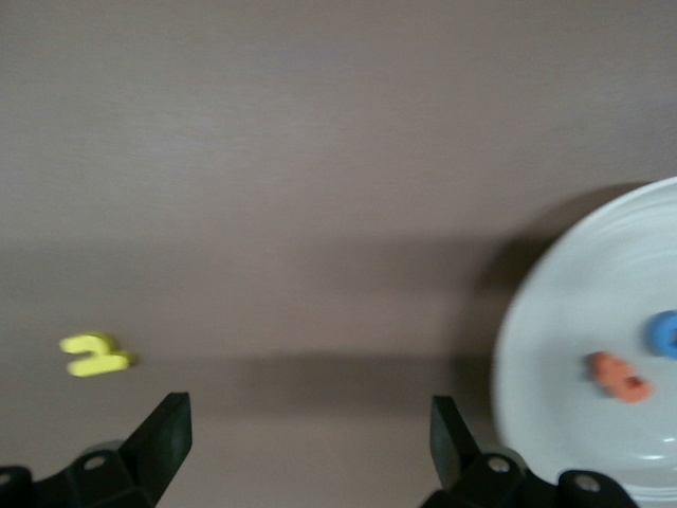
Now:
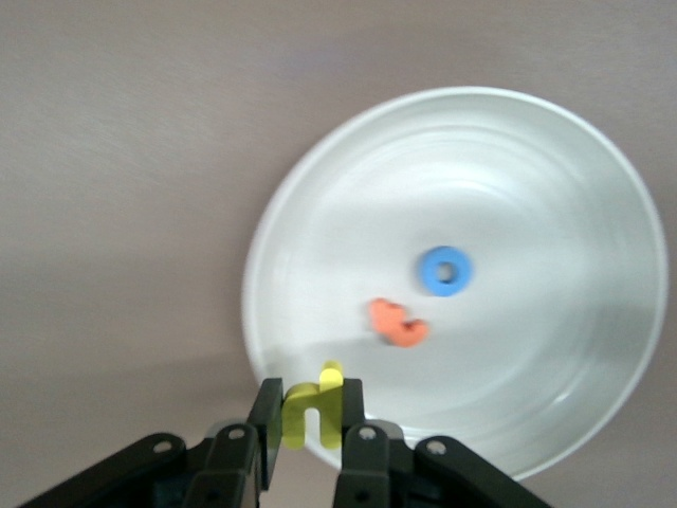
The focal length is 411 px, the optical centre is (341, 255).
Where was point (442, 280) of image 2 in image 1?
[674, 344]
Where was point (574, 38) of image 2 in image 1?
out of view
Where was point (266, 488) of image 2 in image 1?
on the gripper
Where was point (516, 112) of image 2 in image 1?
out of view
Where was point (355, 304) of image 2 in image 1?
[580, 355]
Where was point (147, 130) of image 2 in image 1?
[411, 176]
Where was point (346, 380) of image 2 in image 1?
on the gripper
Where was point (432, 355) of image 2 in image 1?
[647, 413]
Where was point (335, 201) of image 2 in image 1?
[581, 258]
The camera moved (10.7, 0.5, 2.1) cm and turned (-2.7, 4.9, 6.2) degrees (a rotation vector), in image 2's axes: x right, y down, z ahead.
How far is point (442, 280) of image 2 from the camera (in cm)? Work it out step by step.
Same point in image 1: (674, 344)
Lens distortion: small
Corrected for the turn = (674, 344) rotated by (2.7, -4.9, -6.2) degrees = (623, 287)
Shift in x = 623 - 442 = 181 px
Pixels from centre = 623 - 341 = 282 px
Depth = (focal length × move right - pixels from centre × move ahead) / shift = (411 × 10.7 - 282 × 2.1) / 181 = (4397.7 - 592.2) / 181 = 3805.5 / 181 = 21.0 cm
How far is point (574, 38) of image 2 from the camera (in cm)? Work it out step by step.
Same point in image 1: out of view, so can't triangulate
Depth ≈ 19.5 cm
